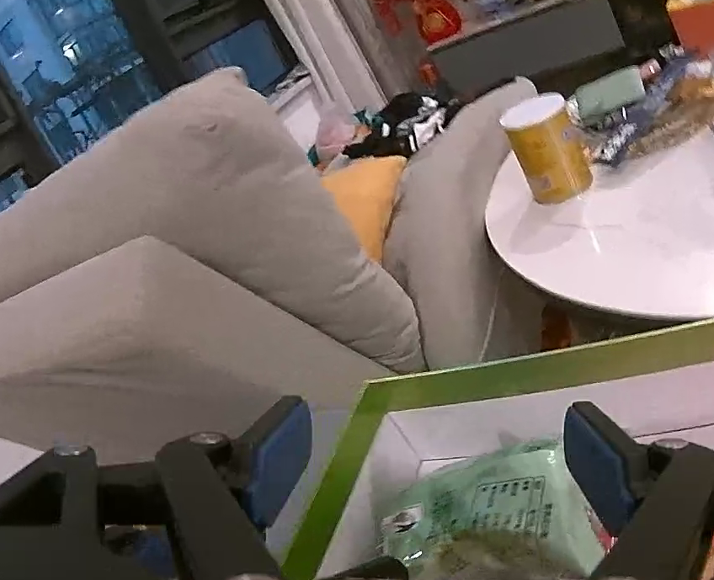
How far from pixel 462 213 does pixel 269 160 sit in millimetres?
344

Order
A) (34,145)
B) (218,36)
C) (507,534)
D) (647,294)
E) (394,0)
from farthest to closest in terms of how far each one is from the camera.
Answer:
(394,0), (218,36), (34,145), (647,294), (507,534)

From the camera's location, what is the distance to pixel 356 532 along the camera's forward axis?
297mm

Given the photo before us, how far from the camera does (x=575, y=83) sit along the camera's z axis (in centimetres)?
196.4

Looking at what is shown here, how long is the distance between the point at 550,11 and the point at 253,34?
106.3 cm

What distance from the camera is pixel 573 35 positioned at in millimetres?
1931

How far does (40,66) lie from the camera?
1.39m

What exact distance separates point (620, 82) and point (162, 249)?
2.307 feet

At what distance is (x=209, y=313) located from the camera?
449mm

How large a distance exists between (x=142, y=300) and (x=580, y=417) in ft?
1.14

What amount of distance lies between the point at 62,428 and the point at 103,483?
2.082 ft

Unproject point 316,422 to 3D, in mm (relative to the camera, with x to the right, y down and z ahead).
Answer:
(-32, 99, 463)

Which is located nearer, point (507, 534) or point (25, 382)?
point (507, 534)

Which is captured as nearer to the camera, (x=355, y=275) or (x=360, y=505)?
(x=360, y=505)

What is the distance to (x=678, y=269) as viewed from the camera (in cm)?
53.4

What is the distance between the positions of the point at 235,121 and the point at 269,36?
1.92 metres

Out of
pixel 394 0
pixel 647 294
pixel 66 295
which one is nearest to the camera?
pixel 66 295

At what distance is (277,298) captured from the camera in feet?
1.73

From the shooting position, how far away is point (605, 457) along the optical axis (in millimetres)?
96

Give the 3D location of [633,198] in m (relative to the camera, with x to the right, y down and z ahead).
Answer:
(0.320, -0.106, 0.673)

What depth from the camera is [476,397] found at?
314mm

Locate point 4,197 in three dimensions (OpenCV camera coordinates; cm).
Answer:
(-81.4, -19.8, 126.0)
